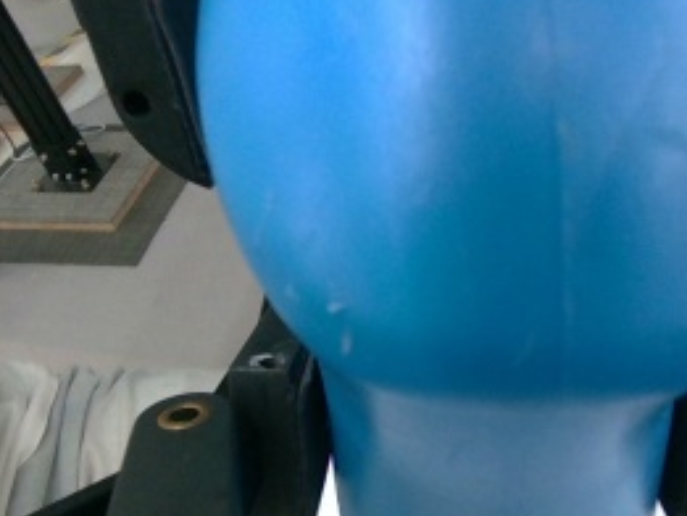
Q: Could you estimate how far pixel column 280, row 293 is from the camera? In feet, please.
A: It's 0.2 feet away.
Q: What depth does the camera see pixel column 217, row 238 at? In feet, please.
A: 4.9 feet, roughly.
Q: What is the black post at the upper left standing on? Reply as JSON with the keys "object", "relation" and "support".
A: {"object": "black post", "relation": "on", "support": "grey board"}
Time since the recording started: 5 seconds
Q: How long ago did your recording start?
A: 5 seconds ago
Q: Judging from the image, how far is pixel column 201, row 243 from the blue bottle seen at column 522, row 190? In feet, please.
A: My estimate is 4.9 feet.
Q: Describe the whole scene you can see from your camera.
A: A large, smooth blue object with a narrower lower part fills most of the view, with black gripper parts around it. Behind it on the left are a pale floor, a black post bolted to a grey base, and some crumpled whitish fabric at the lower left.
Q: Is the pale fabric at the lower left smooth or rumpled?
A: Rumpled, with folds
